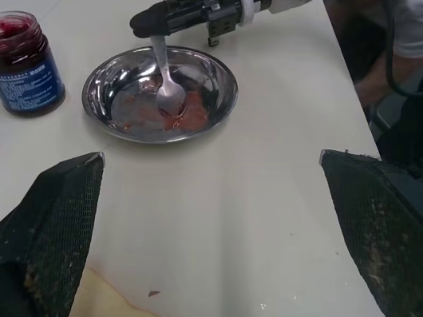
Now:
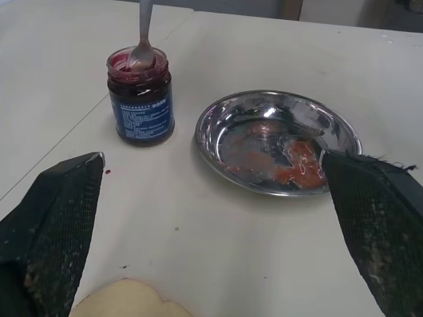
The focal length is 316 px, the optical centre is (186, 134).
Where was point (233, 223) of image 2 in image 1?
[125, 175]
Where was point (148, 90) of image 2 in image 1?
[23, 57]
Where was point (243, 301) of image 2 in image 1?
[134, 241]
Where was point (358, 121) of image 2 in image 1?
[242, 66]
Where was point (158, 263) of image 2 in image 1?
hidden
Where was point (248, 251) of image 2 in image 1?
[139, 197]
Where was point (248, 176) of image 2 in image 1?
[138, 130]
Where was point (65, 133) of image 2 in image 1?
out of view
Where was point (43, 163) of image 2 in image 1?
out of view
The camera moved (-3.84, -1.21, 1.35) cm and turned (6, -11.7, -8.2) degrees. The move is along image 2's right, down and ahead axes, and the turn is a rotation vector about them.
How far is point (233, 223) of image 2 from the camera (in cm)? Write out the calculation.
Match in image 1: (125, 175)
Lens distortion: small
With the camera's turn undone = (125, 175) rotated by (-6, 11.7, 8.2) degrees = (182, 203)
Shift in x = 182 − 233 = -51 px
Pixels from centre = 182 − 186 = -4 px
Depth = (focal length × move right − pixels from centre × move ahead) / shift = (316 × (-3.84) − (-4) × 1.35) / (-51) = (-1213.44 − (-5.4)) / (-51) = -1208.04 / (-51) = 23.7 cm
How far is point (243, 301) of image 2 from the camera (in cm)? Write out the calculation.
Match in image 1: (134, 241)
Lens distortion: small
With the camera's turn undone = (134, 241) rotated by (-6, 11.7, 8.2) degrees = (181, 273)
Shift in x = 181 − 243 = -62 px
Pixels from centre = 181 − 186 = -5 px
Depth = (focal length × move right − pixels from centre × move ahead) / shift = (316 × (-3.84) − (-5) × 1.35) / (-62) = (-1213.44 − (-6.75)) / (-62) = -1206.69 / (-62) = 19.5 cm
